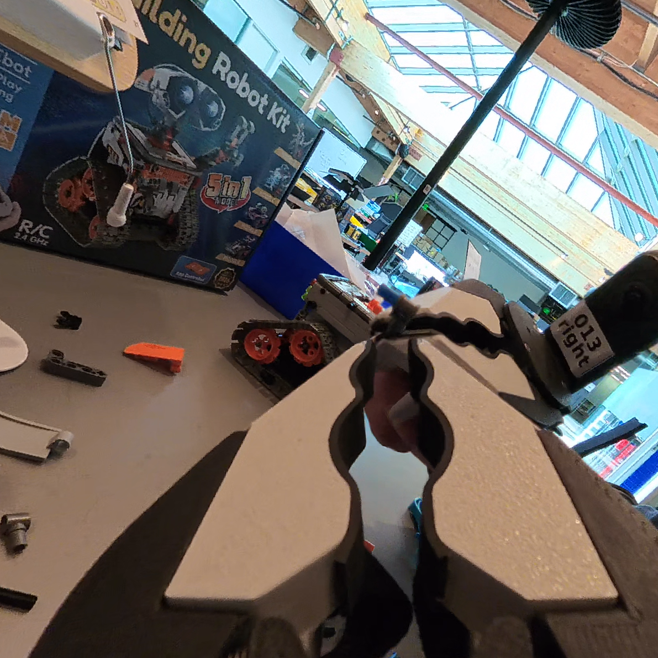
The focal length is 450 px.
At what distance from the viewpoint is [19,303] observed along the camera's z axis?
33.7 centimetres

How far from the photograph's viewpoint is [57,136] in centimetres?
37.6

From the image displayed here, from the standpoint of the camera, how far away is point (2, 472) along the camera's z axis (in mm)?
217

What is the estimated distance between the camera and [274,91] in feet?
1.57

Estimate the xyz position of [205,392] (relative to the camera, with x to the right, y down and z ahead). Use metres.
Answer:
(-0.094, 0.056, 0.372)

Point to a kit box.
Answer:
[151, 136]

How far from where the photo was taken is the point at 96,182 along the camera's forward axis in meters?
0.41

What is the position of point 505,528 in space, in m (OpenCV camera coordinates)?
(0.029, 0.033, 0.065)

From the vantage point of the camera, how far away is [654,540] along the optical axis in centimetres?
6.0

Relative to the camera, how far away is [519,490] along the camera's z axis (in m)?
0.07

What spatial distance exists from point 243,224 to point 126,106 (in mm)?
171

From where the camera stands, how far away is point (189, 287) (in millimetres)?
547
